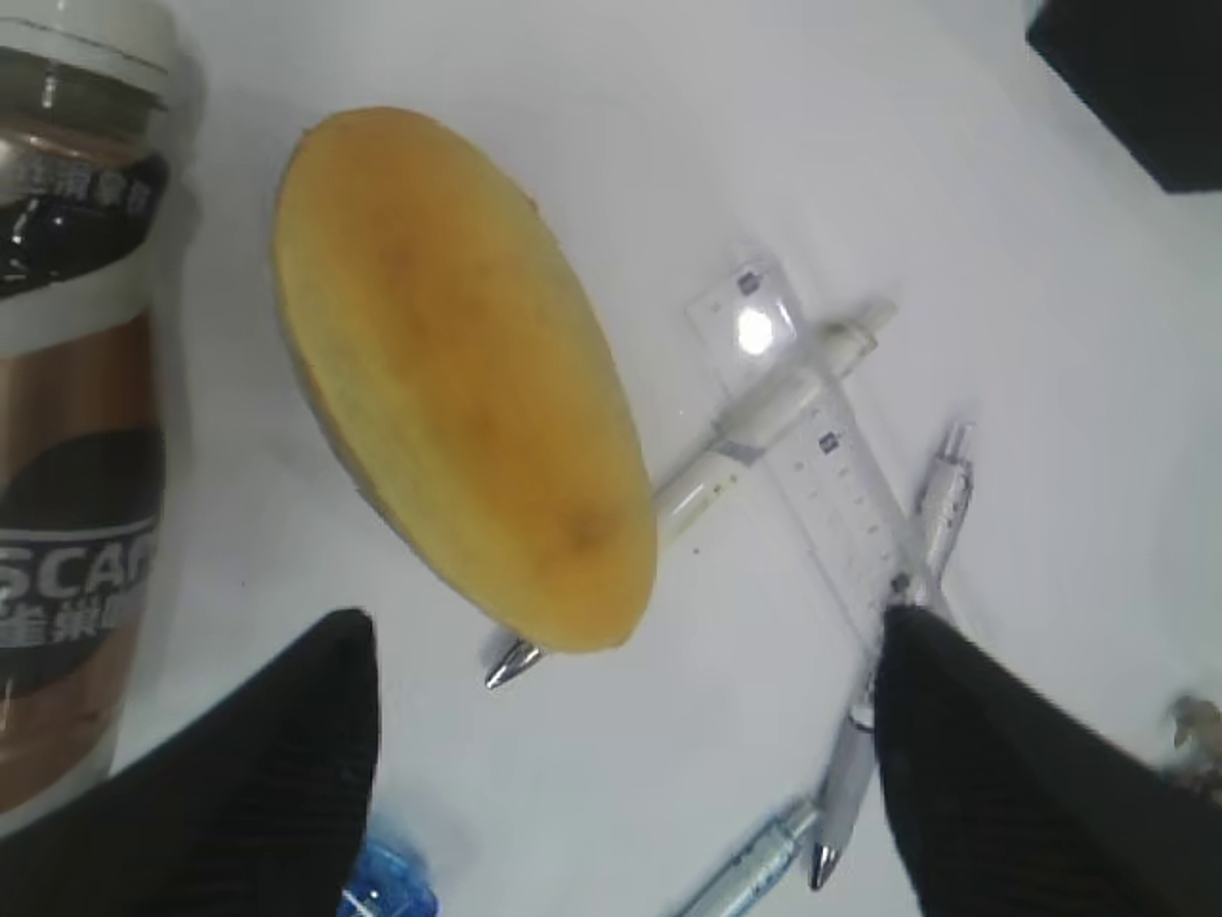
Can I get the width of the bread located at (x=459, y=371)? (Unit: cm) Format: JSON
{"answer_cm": 5.7}

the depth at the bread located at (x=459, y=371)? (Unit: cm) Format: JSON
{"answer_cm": 16.8}

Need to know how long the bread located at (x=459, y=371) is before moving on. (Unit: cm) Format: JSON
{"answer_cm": 11.5}

